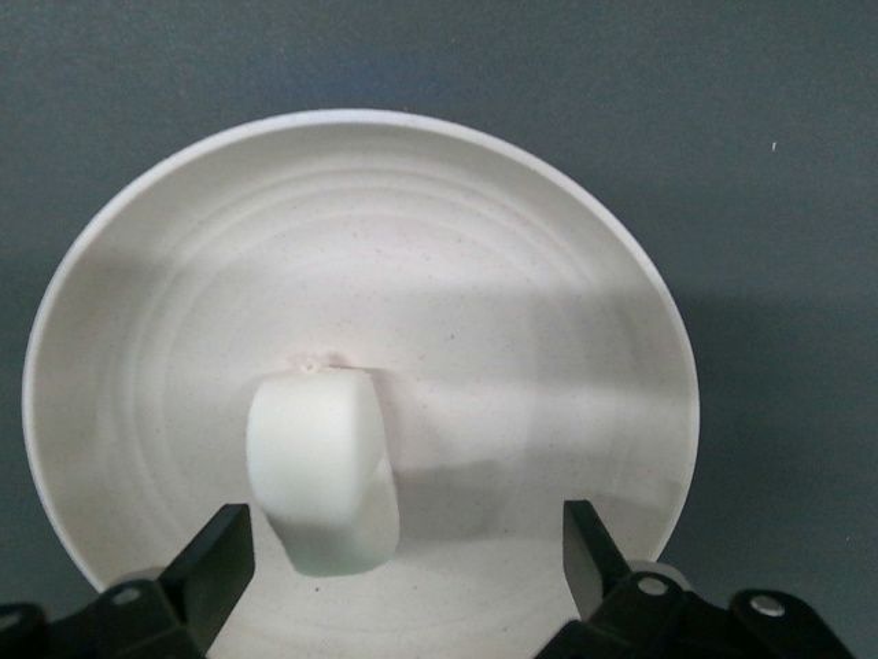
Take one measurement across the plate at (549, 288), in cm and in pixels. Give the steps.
Real size ≈ 19.4 cm
Edge pixels: (24, 384), (697, 384)
Size in the image = 697 - 24 = 673 px
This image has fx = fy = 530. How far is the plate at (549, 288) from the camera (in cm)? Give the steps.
Distance from the camera = focal length · real size / size in the image = 530 · 19.4 / 673 = 15.3 cm
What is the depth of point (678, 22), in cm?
15.0
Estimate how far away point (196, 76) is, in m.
0.150
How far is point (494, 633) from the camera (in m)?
0.199
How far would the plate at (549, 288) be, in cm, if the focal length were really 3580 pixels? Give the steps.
Distance from the camera = focal length · real size / size in the image = 3580 · 19.4 / 673 = 103.2 cm
